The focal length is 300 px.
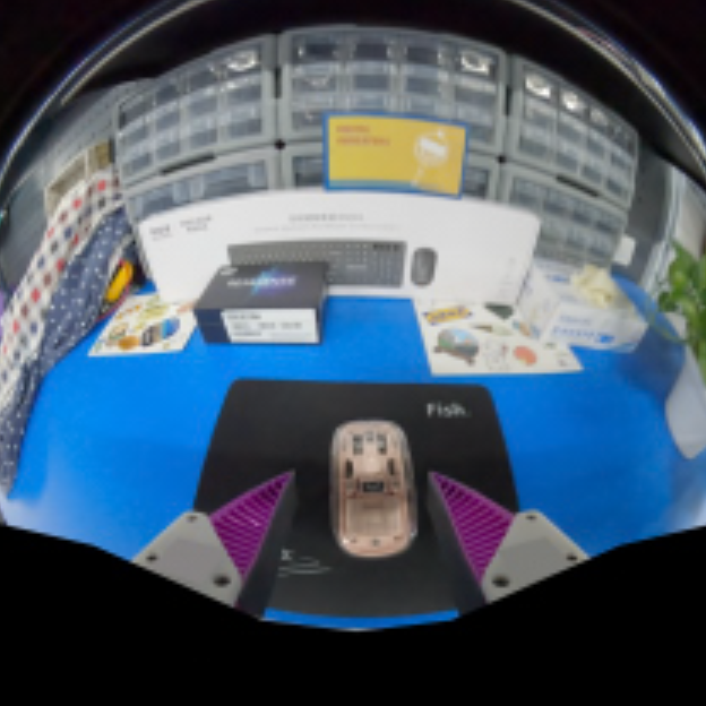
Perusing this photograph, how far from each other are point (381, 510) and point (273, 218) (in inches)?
12.56

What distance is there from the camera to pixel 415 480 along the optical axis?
214 mm

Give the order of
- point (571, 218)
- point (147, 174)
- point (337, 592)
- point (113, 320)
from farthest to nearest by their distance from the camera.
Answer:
point (113, 320), point (571, 218), point (147, 174), point (337, 592)

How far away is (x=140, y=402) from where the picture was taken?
0.268m

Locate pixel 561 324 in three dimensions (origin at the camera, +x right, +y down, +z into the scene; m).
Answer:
(0.264, -0.039, 0.307)

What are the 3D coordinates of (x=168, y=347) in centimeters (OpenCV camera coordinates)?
(-23.7, -0.8, 32.8)

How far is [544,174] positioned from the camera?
0.296 meters

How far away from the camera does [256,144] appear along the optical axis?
30.1 cm

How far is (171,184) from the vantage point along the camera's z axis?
1.068 ft

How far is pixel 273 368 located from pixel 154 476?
168 mm

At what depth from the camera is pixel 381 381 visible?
29.0 centimetres

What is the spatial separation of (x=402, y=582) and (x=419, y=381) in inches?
7.42

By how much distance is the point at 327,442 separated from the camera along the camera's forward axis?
241 mm

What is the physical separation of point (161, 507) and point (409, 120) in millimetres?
435

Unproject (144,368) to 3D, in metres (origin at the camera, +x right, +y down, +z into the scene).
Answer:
(-0.262, 0.017, 0.305)

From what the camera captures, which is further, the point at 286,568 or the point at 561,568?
the point at 286,568

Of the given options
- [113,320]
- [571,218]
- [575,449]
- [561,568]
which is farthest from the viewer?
[113,320]

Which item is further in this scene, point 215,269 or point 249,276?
point 215,269

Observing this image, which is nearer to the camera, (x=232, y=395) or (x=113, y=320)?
(x=232, y=395)

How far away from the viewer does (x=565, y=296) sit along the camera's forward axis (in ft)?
0.968

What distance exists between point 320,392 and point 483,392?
0.529 ft

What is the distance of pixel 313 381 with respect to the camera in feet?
0.945

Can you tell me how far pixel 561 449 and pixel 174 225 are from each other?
51.9 cm
